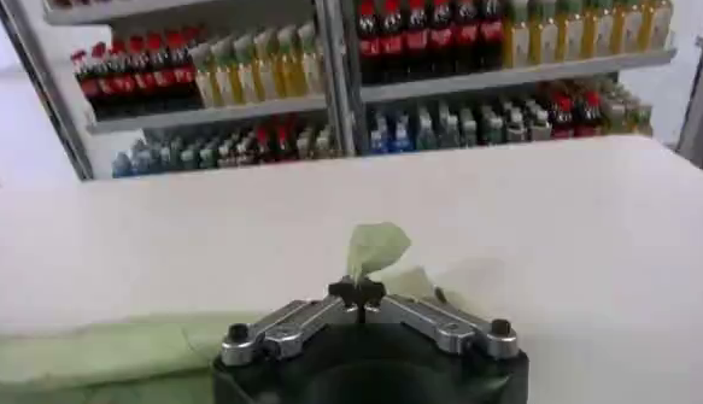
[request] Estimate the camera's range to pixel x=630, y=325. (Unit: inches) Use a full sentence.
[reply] Measured from the camera, pixel x=630, y=325 is 10.6 in away.
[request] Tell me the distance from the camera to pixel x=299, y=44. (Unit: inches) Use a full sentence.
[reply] Along the camera's viewing axis, pixel x=299, y=44 is 49.2 in out.
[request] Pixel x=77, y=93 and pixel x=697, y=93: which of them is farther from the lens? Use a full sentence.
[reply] Measured from the camera, the farther of pixel x=77, y=93 and pixel x=697, y=93 is pixel x=77, y=93.
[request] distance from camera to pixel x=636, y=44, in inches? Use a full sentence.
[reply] The distance between the lens and pixel x=636, y=44 is 44.3 in.
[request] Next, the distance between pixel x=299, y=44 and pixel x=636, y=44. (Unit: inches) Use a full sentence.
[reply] The distance of pixel x=299, y=44 from pixel x=636, y=44 is about 38.3 in.
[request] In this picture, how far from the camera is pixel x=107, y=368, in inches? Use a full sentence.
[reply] Judging by eye, pixel x=107, y=368 is 11.4 in from the camera.
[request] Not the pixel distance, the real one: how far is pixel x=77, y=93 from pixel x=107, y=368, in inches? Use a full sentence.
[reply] The Euclidean distance from pixel x=77, y=93 to pixel x=107, y=368 measures 87.3 in.
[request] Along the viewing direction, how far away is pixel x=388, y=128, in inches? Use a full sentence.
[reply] Judging by eye, pixel x=388, y=128 is 54.8 in from the camera.
